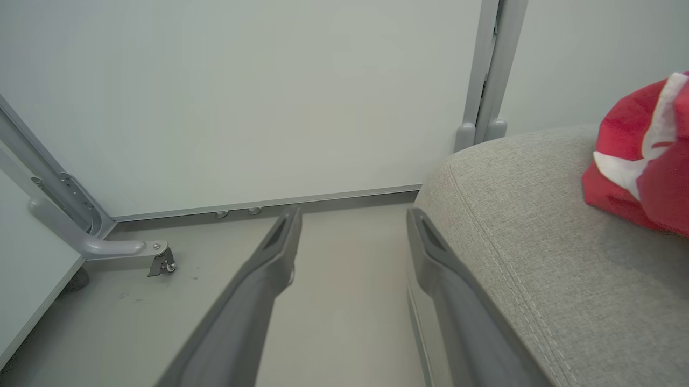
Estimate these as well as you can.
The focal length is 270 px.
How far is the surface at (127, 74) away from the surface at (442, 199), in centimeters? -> 60.0 centimeters
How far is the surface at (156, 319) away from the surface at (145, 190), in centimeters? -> 31.7 centimeters
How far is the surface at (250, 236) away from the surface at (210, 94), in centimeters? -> 36.9 centimeters
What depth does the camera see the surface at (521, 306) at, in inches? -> 7.2 inches
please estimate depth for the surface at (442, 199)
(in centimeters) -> 29.8 centimeters
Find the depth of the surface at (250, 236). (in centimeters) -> 71.1 centimeters
